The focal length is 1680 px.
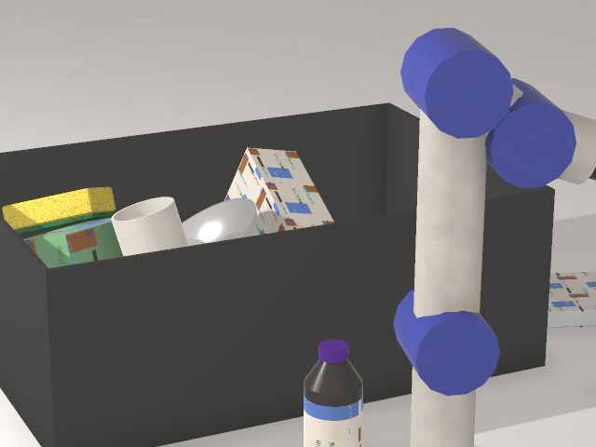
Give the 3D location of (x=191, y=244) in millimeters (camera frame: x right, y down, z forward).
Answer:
(-126, 25, 1974)

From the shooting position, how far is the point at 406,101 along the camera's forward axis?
3067 mm

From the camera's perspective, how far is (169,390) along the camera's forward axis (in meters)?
1.771

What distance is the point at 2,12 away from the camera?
147.57 inches

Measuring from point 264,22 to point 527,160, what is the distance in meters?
2.215

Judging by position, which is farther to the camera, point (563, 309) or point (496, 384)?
point (563, 309)

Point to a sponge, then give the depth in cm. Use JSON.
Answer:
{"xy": [60, 210], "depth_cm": 194.3}

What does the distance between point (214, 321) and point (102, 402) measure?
14.4 centimetres

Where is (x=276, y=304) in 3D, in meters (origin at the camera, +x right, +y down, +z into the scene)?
(-0.023, 0.086, 1.794)

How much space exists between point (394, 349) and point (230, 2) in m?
2.094

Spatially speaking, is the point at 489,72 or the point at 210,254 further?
the point at 210,254

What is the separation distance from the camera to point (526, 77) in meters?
3.224

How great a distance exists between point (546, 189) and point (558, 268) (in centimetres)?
39.1

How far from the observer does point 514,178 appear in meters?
1.498

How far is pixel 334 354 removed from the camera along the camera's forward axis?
1.693 meters

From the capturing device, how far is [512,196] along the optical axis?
6.182 feet

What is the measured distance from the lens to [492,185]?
6.638ft

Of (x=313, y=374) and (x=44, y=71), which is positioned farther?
(x=44, y=71)
